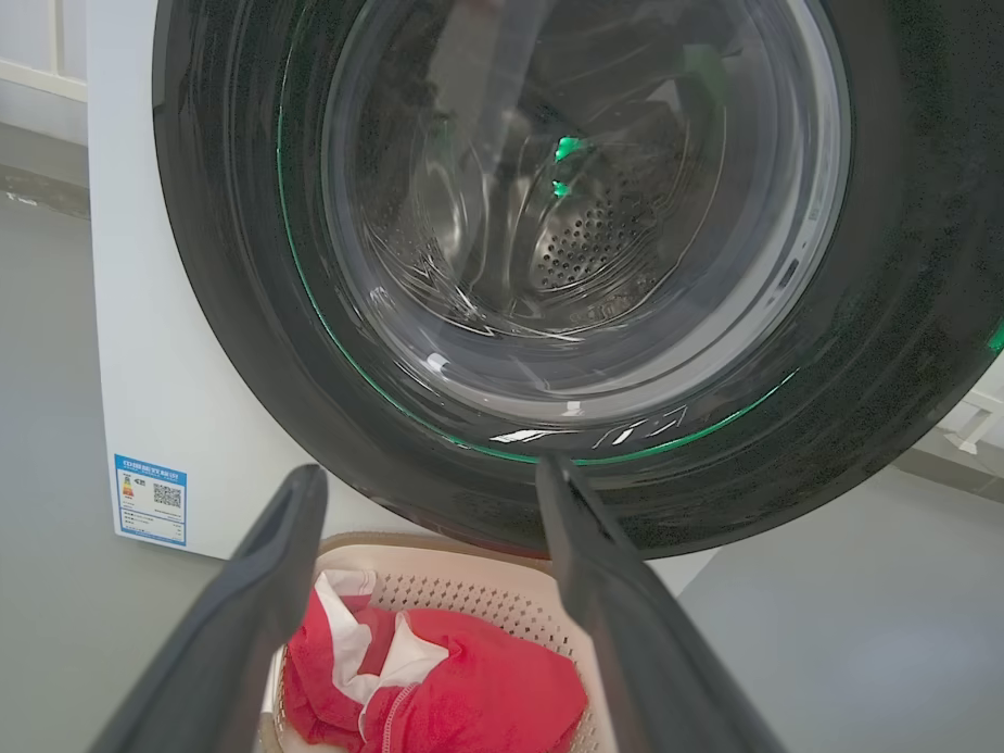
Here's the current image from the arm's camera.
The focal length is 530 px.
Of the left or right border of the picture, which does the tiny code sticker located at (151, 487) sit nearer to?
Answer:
left
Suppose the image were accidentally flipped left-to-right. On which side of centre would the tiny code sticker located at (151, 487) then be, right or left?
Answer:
right
